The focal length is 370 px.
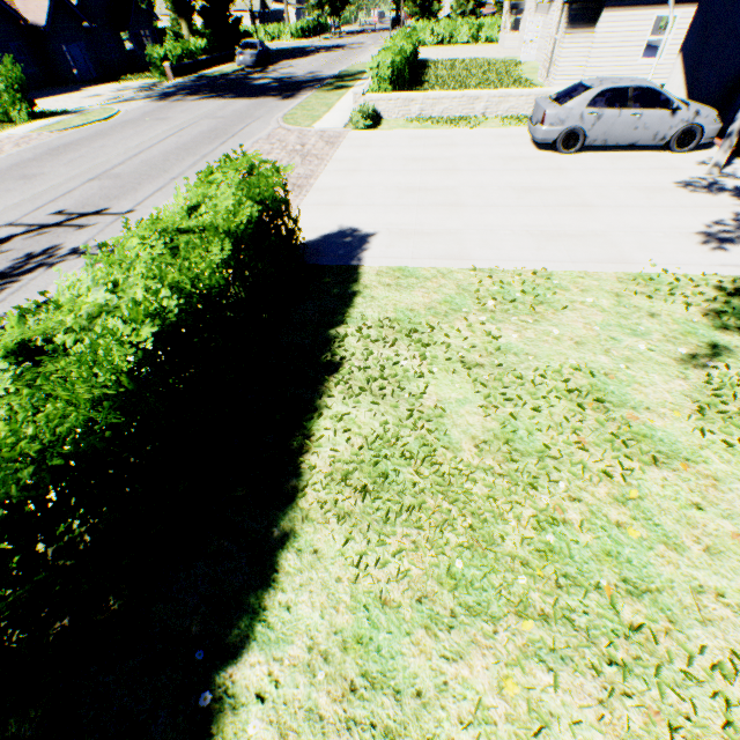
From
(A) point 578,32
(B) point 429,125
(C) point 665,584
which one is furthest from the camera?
(A) point 578,32

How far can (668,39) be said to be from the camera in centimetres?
1608

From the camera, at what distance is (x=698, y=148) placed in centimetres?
1070

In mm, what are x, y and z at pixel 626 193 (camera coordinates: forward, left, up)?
(8609, -5959, 4103)

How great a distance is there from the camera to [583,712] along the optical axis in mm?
2479

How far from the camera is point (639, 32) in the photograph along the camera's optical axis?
631 inches

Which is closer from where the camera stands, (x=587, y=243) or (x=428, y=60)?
(x=587, y=243)

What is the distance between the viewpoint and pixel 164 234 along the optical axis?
446cm

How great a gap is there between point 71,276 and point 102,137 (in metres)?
17.1

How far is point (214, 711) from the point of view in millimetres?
2564

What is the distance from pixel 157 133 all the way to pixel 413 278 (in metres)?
15.2

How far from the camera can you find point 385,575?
313 cm

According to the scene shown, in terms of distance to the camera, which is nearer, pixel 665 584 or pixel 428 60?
pixel 665 584

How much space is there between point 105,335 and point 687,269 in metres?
8.18

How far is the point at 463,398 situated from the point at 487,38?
4813 centimetres

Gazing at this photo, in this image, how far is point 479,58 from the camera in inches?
1126

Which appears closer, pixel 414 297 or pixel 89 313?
pixel 89 313

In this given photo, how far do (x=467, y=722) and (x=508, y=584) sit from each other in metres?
0.94

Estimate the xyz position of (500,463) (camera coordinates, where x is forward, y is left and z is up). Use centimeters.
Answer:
(383, -135, -96)

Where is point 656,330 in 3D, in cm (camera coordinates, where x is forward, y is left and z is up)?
(519, -402, 56)

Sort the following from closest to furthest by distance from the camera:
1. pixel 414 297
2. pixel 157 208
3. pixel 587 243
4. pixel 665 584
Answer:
pixel 665 584 → pixel 157 208 → pixel 414 297 → pixel 587 243

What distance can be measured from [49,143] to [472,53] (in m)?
32.2

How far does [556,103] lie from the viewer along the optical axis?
10.4 metres
